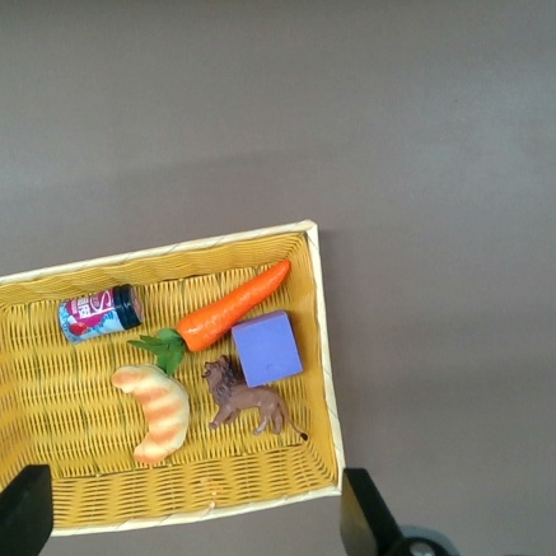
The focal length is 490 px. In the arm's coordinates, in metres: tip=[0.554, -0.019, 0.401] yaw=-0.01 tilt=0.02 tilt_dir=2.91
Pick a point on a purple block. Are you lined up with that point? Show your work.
Purple block: at (264, 339)
Where the gripper would land: (227, 317)
Offset right in the picture ≈ 0.038 m
Offset up in the picture ≈ -0.019 m
Picture right, in the arm's axes = (cos(yaw), sin(yaw)) = (cos(-0.01), sin(-0.01)) = (1.000, -0.010)
Picture up, in the arm's axes = (-sin(yaw), cos(yaw)) = (0.010, 1.000)
Move = offset right × picture right + offset up × picture up = 0.038 × (1.000, -0.010) + (-0.019) × (0.010, 1.000) = (0.038, -0.019) m
New position = tip + move = (0.554, -0.019) + (0.038, -0.019) = (0.592, -0.038) m
Length of the move = √(0.038² + (-0.019)²) = 0.042 m
Lined up (within 0.02 m)? 0.042 ≥ 0.02, so no
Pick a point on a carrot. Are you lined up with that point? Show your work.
Carrot: at (201, 328)
Where the gripper would land: (227, 317)
Offset right in the picture ≈ -0.027 m
Offset up in the picture ≈ -0.011 m
Picture right, in the arm's axes = (cos(yaw), sin(yaw)) = (cos(-0.01), sin(-0.01)) = (1.000, -0.010)
Picture up, in the arm's axes = (-sin(yaw), cos(yaw)) = (0.010, 1.000)
Move = offset right × picture right + offset up × picture up = -0.027 × (1.000, -0.010) + (-0.011) × (0.010, 1.000) = (-0.027, -0.011) m
New position = tip + move = (0.554, -0.019) + (-0.027, -0.011) = (0.527, -0.030) m
Length of the move = √((-0.027)² + (-0.011)²) = 0.029 m
Lined up (within 0.02 m)? 0.029 ≥ 0.02, so no
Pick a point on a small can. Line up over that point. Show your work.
Small can: at (108, 311)
Where the gripper would land: (227, 317)
Offset right in the picture ≈ -0.122 m
Offset up in the picture ≈ 0.010 m
Picture right, in the arm's axes = (cos(yaw), sin(yaw)) = (cos(-0.01), sin(-0.01)) = (1.000, -0.010)
Picture up, in the arm's axes = (-sin(yaw), cos(yaw)) = (0.010, 1.000)
Move = offset right × picture right + offset up × picture up = -0.122 × (1.000, -0.010) + 0.010 × (0.010, 1.000) = (-0.122, 0.011) m
New position = tip + move = (0.554, -0.019) + (-0.122, 0.011) = (0.432, -0.008) m
Length of the move = √((-0.122)² + 0.011²) = 0.122 m
Lined up before moving (within 0.02 m)? 0.122 ≥ 0.02, so no
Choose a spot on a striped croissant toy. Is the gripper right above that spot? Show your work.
Striped croissant toy: at (162, 396)
Where the gripper would land: (227, 317)
Offset right in the picture ≈ -0.071 m
Offset up in the picture ≈ -0.086 m
Picture right, in the arm's axes = (cos(yaw), sin(yaw)) = (cos(-0.01), sin(-0.01)) = (1.000, -0.010)
Picture up, in the arm's axes = (-sin(yaw), cos(yaw)) = (0.010, 1.000)
Move = offset right × picture right + offset up × picture up = -0.071 × (1.000, -0.010) + (-0.086) × (0.010, 1.000) = (-0.072, -0.085) m
New position = tip + move = (0.554, -0.019) + (-0.072, -0.085) = (0.482, -0.104) m
Length of the move = √((-0.072)² + (-0.085)²) = 0.111 m
Lined up (within 0.02 m)? 0.111 ≥ 0.02, so no
